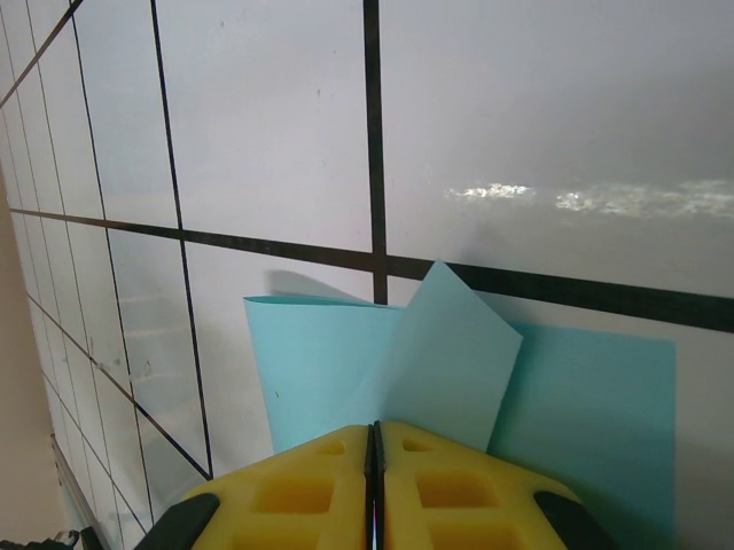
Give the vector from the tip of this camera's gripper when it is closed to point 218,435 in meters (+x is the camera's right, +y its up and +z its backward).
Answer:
(-0.058, -0.024, -0.076)

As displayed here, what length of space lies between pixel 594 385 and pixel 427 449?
0.030 metres

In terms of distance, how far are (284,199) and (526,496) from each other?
0.081 meters

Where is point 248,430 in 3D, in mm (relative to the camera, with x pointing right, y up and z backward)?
(-39, -50, -149)

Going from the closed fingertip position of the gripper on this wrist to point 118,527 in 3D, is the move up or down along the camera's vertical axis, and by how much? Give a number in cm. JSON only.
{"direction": "down", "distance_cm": 16.8}

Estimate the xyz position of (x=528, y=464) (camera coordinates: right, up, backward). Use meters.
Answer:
(0.026, -0.030, -0.073)

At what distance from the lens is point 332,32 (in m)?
0.088

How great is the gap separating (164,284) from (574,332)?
164 mm

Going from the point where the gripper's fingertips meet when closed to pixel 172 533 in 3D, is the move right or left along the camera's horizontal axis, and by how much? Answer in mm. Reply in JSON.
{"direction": "left", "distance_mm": 26}

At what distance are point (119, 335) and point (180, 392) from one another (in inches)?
3.33

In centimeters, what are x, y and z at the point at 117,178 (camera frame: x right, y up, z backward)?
(-11.3, 4.6, -20.5)

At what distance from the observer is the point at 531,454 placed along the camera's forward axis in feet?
0.237

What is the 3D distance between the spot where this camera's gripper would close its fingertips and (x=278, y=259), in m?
0.053

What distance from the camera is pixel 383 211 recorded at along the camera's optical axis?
0.087 m

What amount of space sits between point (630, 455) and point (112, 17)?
216mm

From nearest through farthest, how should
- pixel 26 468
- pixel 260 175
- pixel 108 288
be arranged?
pixel 260 175, pixel 108 288, pixel 26 468

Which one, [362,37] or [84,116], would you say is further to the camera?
[84,116]

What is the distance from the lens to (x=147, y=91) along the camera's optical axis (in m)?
0.162

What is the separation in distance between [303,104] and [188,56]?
0.196ft

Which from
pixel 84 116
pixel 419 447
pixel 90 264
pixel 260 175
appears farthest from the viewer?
pixel 90 264

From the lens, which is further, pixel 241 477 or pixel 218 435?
pixel 218 435

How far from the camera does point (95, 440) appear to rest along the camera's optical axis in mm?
371

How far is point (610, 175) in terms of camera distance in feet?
0.186

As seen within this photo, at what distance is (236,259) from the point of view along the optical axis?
5.28 inches

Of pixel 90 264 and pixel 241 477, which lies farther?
pixel 90 264

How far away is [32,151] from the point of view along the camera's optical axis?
1.155 feet

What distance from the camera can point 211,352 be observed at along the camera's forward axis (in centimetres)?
16.0
